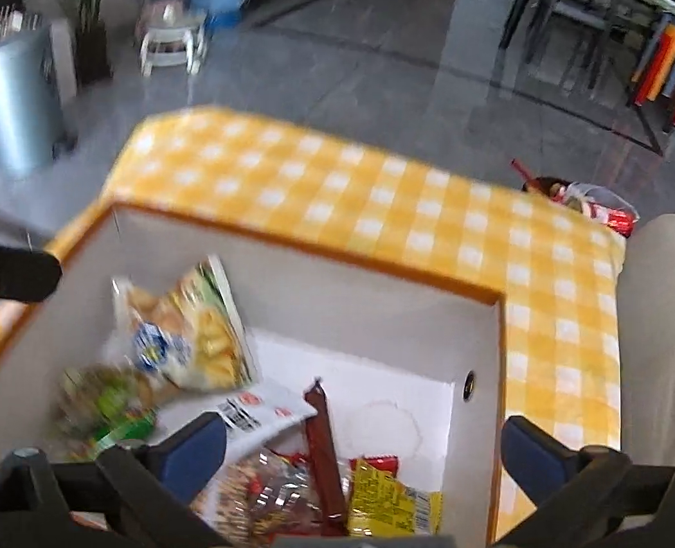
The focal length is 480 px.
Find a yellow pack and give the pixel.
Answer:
[391,496]

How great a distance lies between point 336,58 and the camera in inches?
77.86

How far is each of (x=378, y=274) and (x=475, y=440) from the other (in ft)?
0.41

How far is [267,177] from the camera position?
1.839 feet

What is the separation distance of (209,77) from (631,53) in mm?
3478

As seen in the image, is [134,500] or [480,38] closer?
[134,500]

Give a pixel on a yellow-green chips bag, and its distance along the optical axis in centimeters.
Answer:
(193, 329), 33.0 centimeters

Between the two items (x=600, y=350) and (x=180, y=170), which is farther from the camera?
(x=180, y=170)

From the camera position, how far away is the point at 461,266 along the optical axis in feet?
1.61

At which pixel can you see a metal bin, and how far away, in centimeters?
(18, 98), 104.4 centimeters

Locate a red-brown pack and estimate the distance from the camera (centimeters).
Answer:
[269, 496], 24.8 centimeters

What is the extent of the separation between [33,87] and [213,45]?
108.0cm

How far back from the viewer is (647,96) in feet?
6.74

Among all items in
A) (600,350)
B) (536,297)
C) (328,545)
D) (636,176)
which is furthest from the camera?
(636,176)

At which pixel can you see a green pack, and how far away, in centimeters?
(109, 399), 29.7 centimeters

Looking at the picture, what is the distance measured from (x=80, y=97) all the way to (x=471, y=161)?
1.42m

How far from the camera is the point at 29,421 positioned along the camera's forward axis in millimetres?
273

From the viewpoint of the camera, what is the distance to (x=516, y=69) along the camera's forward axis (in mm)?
2257

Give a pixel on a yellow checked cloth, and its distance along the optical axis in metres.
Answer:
[372, 175], 0.589 metres

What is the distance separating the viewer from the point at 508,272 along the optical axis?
49.6 centimetres

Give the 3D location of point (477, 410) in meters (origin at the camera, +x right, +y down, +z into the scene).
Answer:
(0.090, 0.087, 0.292)

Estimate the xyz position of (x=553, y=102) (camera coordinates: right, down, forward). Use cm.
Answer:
(99.9, -82.4, 201.1)

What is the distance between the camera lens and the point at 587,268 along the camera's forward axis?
20.44 inches
